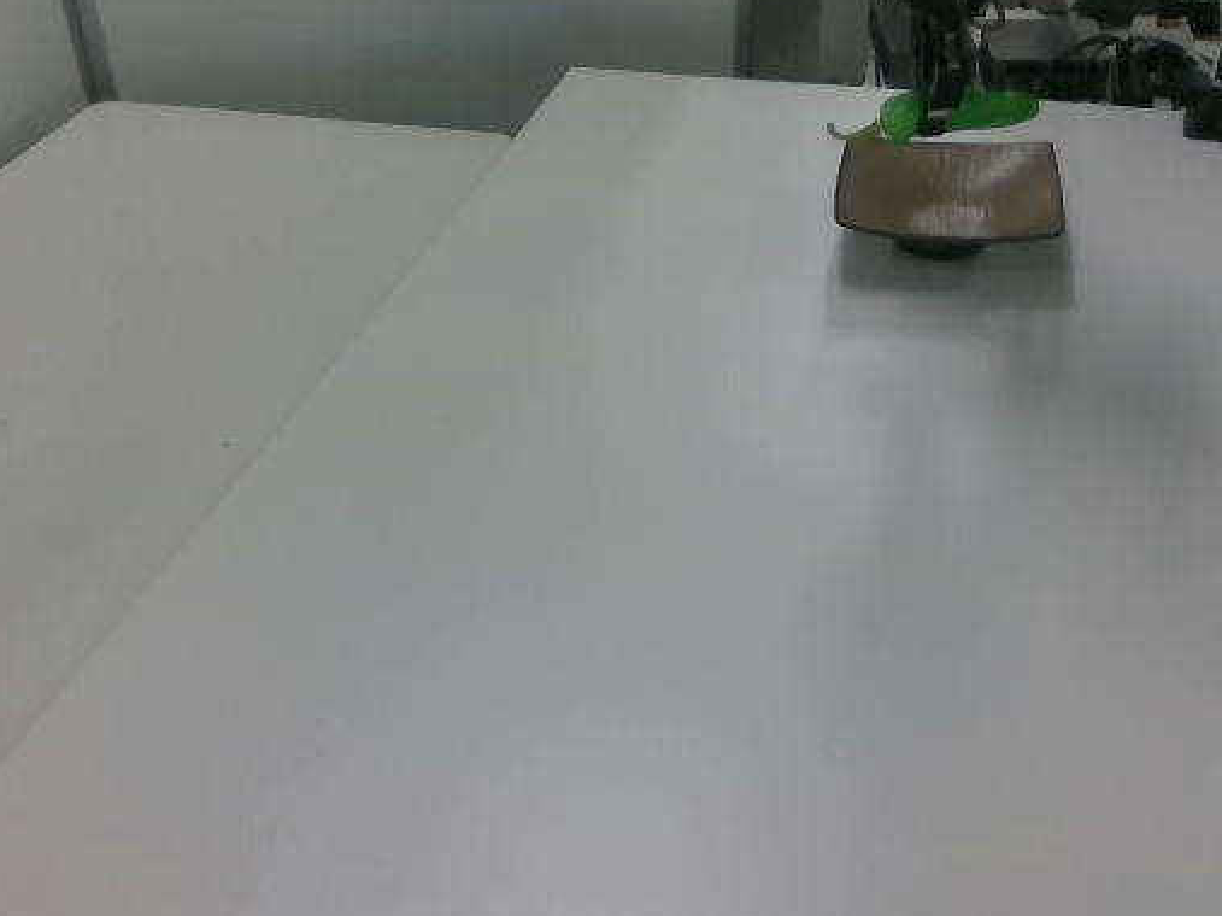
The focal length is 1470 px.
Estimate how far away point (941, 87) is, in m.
1.292
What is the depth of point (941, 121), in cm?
134.9
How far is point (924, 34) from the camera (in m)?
1.301
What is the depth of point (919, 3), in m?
1.271
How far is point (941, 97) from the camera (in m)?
1.316
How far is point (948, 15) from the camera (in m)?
1.266
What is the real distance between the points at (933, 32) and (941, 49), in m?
0.018
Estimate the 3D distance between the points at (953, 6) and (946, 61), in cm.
4.6
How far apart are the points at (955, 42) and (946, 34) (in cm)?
1.1
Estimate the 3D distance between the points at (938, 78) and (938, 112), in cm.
6.9
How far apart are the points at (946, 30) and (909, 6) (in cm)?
3.8
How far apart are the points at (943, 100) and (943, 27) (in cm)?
6.8
